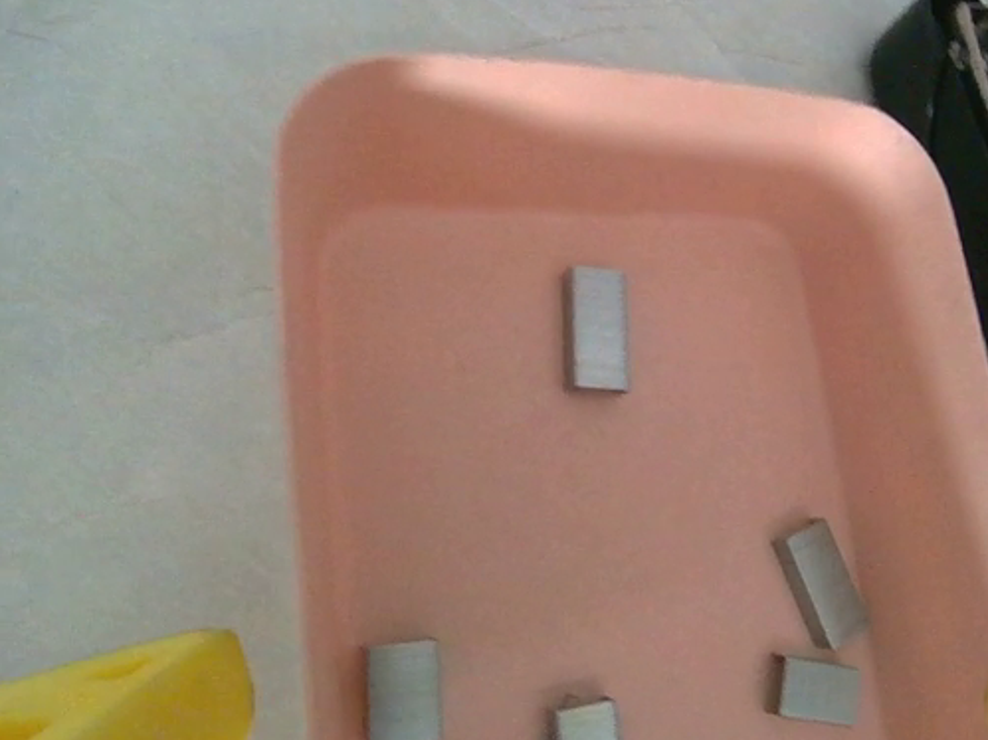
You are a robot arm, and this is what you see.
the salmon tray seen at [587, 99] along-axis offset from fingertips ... 0.079 m
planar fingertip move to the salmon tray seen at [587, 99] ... left 0.005 m, up 0.056 m
